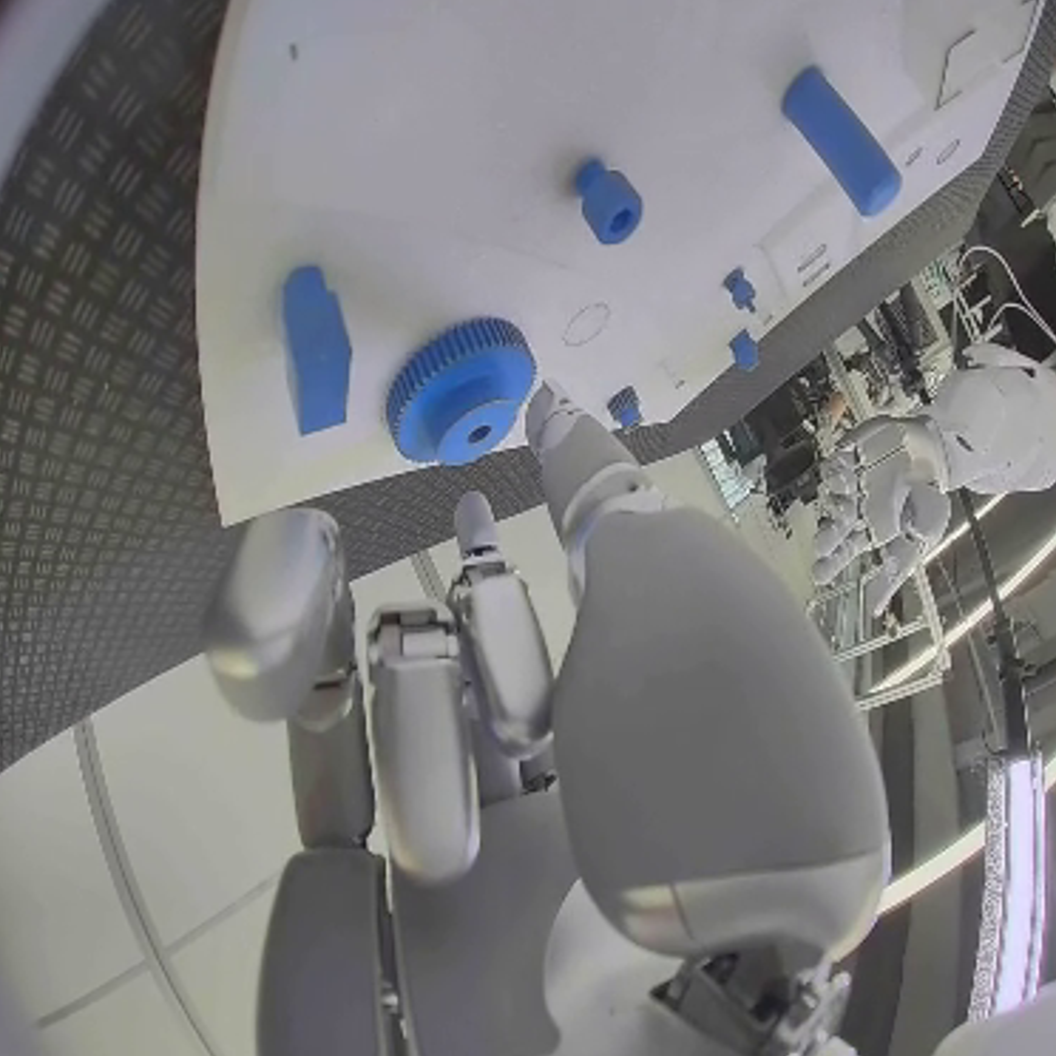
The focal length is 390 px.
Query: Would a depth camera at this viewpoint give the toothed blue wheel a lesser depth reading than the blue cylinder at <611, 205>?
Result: No
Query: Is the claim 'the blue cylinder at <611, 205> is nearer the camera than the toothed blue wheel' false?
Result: No
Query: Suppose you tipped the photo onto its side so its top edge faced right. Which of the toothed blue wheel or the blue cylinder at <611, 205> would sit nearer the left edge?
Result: The toothed blue wheel
